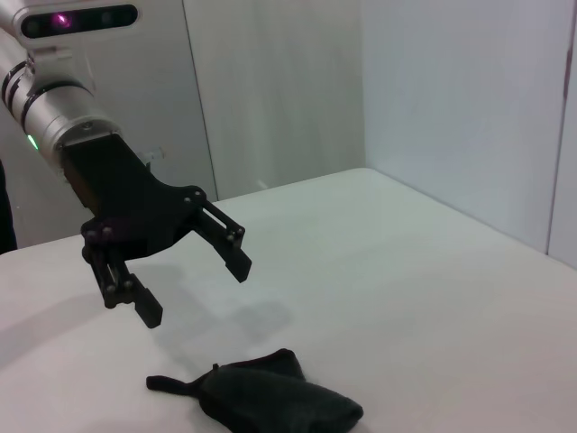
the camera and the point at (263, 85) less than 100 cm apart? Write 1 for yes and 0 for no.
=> 0
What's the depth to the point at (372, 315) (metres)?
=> about 0.540 m
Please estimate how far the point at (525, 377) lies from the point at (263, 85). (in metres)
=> about 1.196 m
